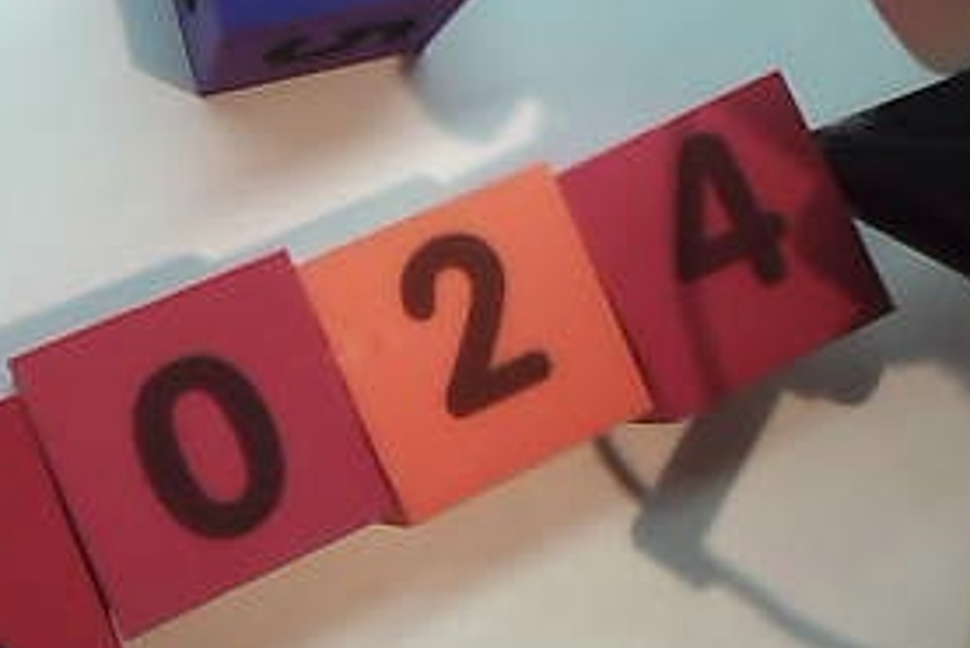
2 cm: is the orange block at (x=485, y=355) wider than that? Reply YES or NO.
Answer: YES
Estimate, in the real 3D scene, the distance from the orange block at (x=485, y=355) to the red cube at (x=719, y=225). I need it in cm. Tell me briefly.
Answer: About 5 cm apart.
